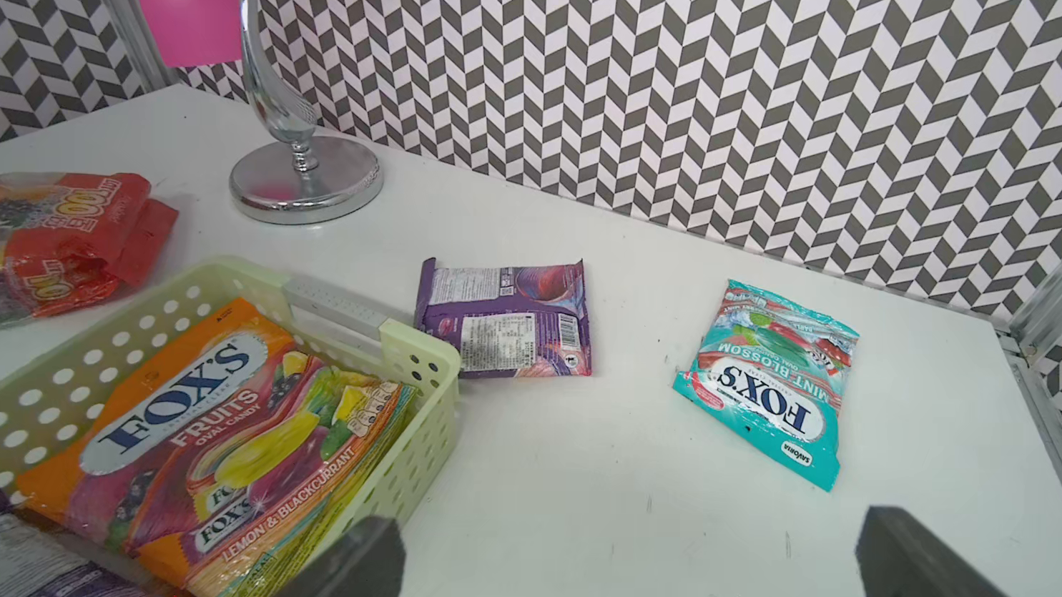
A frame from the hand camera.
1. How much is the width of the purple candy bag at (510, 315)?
The purple candy bag at (510, 315): about 15.3 cm.
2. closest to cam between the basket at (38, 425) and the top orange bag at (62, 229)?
I'd say the basket.
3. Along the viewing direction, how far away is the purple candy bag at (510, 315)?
The depth is 43.2 cm.
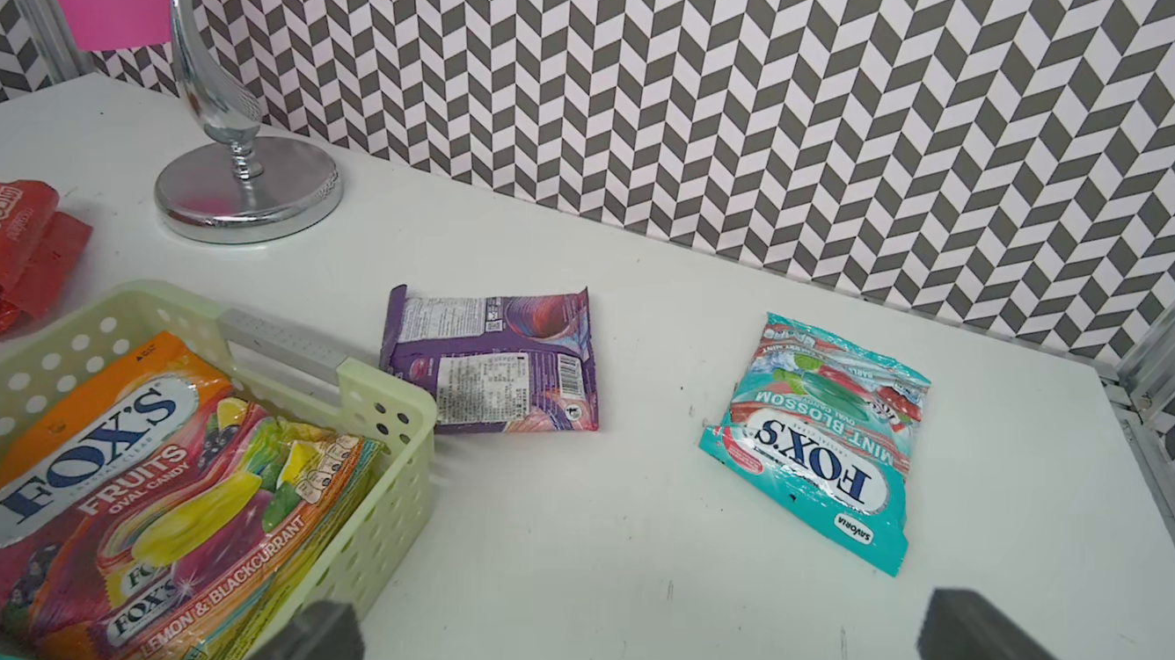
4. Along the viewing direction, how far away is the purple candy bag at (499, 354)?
The depth is 42.5 cm.
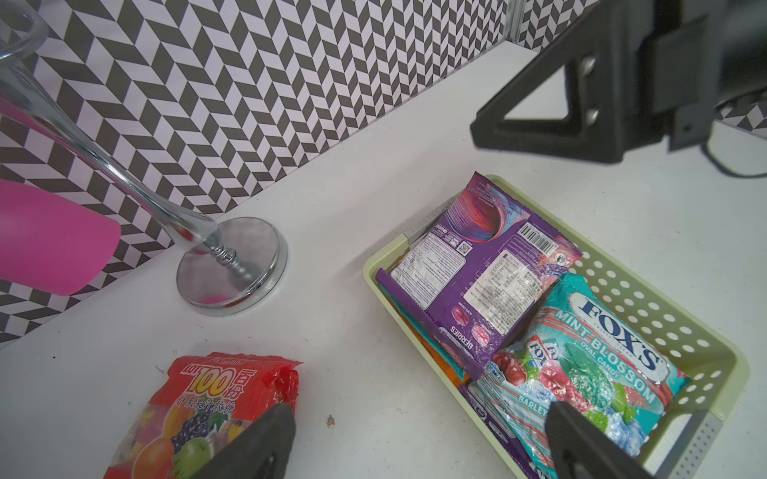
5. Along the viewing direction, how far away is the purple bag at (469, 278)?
The depth is 28.1 cm.
